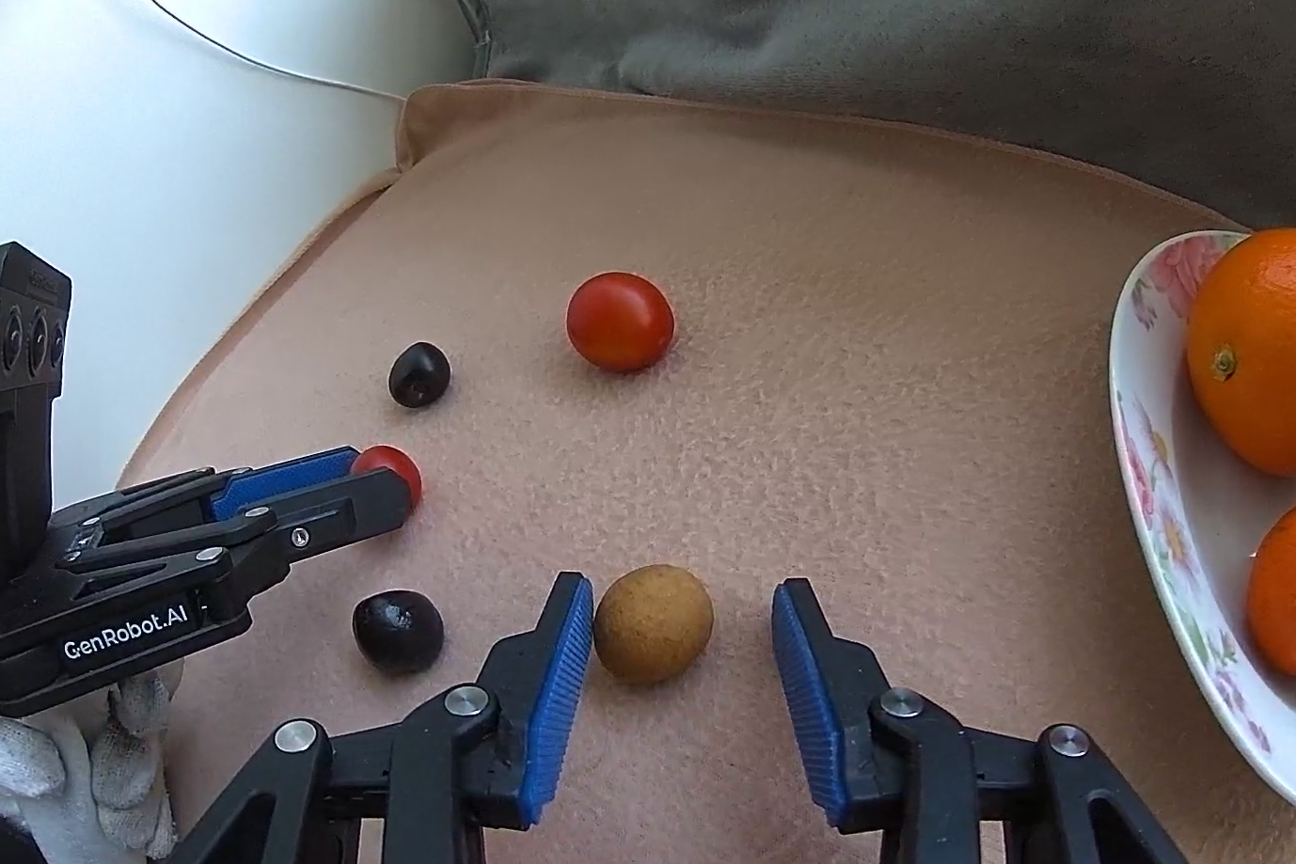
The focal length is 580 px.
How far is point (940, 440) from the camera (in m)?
0.138
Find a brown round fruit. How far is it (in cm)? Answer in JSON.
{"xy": [654, 621], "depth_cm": 11.3}
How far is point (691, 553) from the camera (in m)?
0.140
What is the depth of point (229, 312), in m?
0.282
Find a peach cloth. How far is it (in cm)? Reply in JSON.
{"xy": [873, 409], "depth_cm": 14.9}
